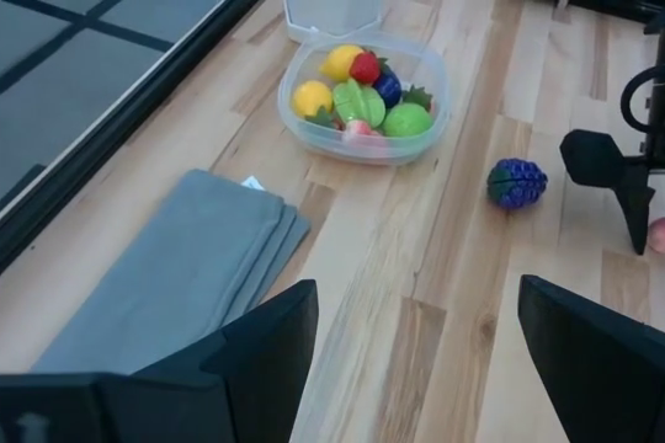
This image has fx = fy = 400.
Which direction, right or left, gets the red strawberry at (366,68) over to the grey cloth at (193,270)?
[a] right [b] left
[b] left
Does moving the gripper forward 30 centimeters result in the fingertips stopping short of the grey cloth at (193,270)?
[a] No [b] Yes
[a] No
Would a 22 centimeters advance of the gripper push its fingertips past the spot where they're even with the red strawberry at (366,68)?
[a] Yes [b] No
[b] No
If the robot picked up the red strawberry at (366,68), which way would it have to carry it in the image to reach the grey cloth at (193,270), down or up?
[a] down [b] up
[a] down
